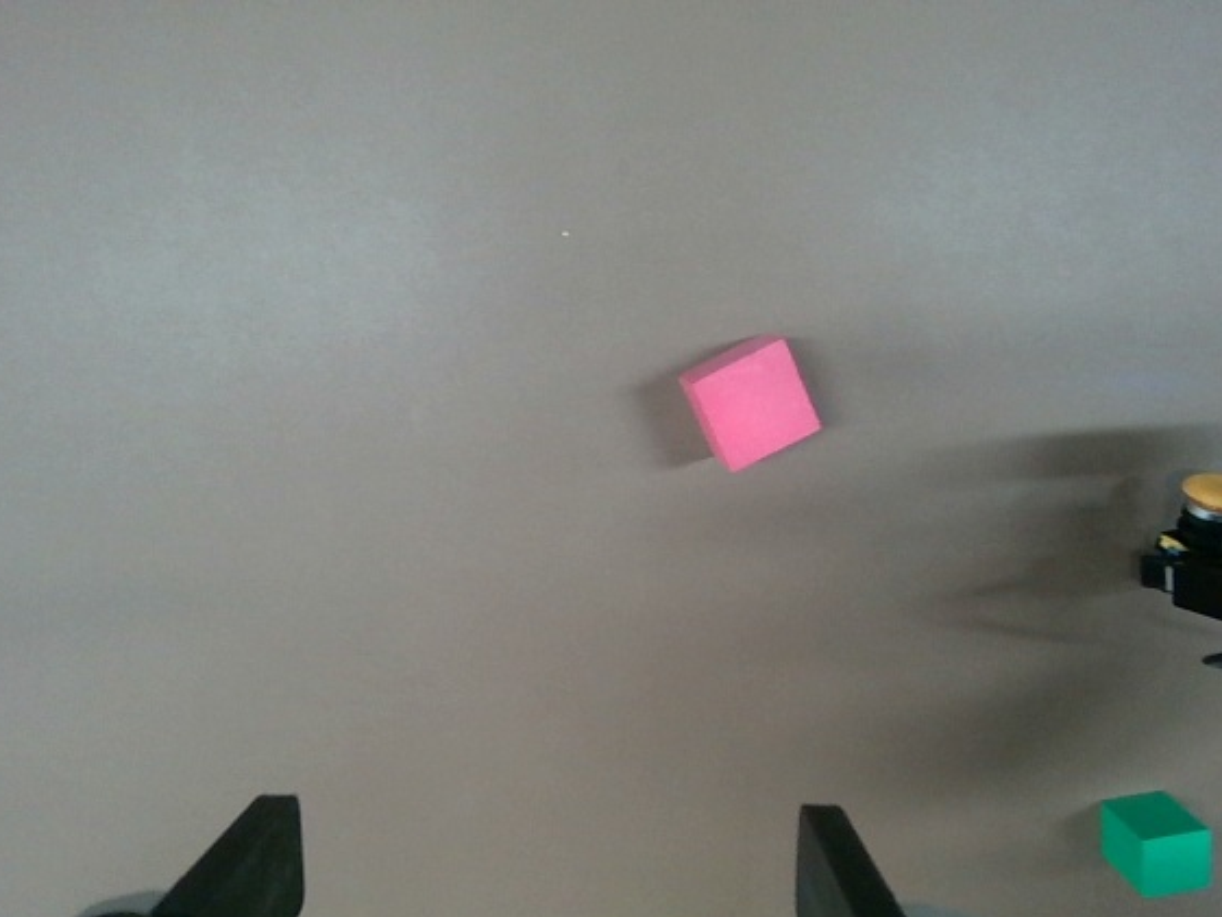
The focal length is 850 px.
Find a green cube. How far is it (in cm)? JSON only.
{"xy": [1155, 844], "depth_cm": 59.3}
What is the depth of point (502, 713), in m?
0.60
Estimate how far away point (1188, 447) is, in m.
0.57
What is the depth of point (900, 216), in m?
0.53
